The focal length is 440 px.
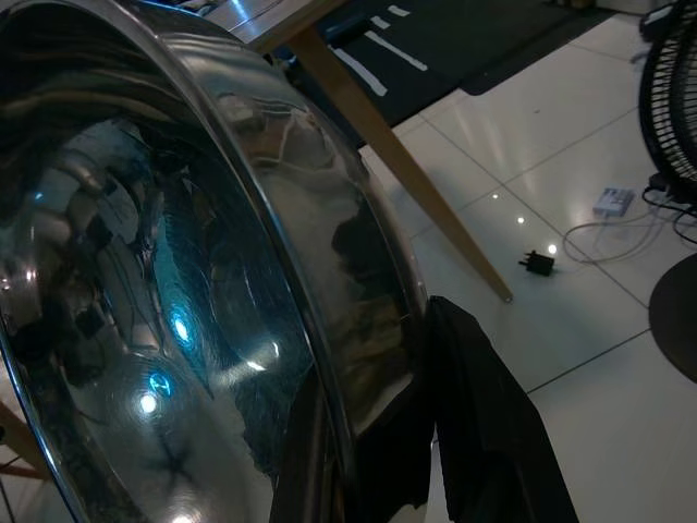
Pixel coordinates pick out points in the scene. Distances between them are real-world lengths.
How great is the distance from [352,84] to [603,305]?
2.015ft

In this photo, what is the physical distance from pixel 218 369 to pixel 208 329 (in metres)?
0.01

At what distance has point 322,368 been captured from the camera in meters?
0.07

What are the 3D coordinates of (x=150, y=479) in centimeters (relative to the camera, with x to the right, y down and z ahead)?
(-7.7, 8.7, 17.2)

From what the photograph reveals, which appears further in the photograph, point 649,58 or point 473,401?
point 649,58

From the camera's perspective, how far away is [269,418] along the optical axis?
14.4cm

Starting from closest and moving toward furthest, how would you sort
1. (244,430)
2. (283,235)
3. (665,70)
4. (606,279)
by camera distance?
1. (283,235)
2. (244,430)
3. (665,70)
4. (606,279)

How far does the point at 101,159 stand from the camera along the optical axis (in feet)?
0.50

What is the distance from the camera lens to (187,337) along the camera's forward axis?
0.16m

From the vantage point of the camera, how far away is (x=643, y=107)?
501 mm

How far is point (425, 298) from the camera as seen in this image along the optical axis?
0.09 m

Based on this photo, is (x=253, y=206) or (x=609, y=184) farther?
(x=609, y=184)

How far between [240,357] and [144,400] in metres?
0.06

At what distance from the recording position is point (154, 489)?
171mm

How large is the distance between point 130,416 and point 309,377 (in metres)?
0.14

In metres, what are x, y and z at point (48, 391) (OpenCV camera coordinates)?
(-0.126, 0.056, 0.184)

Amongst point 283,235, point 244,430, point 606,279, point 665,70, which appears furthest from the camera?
point 606,279

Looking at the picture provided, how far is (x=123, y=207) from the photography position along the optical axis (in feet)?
0.52

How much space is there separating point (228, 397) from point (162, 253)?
0.184 feet

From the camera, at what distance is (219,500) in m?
0.16

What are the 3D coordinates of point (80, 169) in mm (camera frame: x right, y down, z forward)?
(-98, -32, 161)

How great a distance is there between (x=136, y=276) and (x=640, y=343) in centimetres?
84.4
